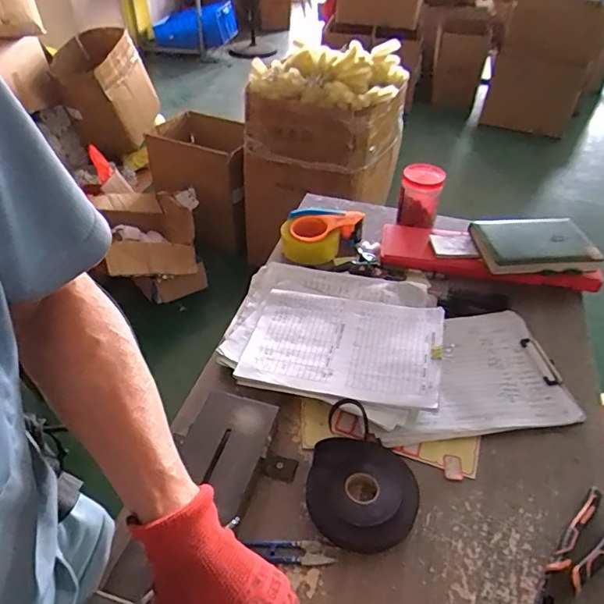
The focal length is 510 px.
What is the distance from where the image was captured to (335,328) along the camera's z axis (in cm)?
82.7

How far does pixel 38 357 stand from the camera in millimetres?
366

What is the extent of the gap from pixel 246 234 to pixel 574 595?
5.652 ft

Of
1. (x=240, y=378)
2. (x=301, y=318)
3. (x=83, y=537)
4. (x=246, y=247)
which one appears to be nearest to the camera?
(x=83, y=537)

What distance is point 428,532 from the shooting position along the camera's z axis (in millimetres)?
606

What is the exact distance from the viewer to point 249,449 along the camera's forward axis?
2.105 feet

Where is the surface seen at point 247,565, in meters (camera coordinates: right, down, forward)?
(-0.034, 0.165, 0.316)

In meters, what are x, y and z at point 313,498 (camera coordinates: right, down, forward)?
(0.014, 0.241, 0.619)

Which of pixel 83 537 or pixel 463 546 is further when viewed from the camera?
pixel 463 546

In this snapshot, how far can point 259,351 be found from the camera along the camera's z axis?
0.80m

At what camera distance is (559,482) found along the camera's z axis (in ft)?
2.13

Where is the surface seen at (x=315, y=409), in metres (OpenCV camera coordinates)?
(0.020, 0.155, 0.729)

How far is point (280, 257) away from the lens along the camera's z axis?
104.9 cm

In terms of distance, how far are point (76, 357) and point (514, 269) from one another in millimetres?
783

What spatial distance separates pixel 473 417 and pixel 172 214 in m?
1.64

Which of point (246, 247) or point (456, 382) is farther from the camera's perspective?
point (246, 247)

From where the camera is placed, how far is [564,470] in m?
0.66

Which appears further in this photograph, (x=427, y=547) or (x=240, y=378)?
(x=240, y=378)

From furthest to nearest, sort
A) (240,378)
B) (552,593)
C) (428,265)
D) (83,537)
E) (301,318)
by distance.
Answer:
(428,265), (301,318), (240,378), (552,593), (83,537)

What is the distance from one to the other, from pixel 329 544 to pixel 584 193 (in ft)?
7.18

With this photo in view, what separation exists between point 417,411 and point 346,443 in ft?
0.35

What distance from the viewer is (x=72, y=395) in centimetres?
35.5

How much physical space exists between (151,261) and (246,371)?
45.74 inches
